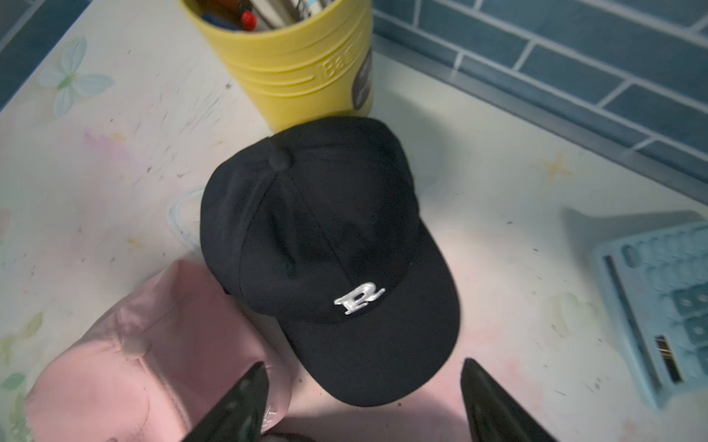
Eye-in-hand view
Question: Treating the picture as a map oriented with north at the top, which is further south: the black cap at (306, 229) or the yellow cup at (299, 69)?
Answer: the black cap

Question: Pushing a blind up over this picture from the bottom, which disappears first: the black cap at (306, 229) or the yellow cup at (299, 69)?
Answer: the black cap

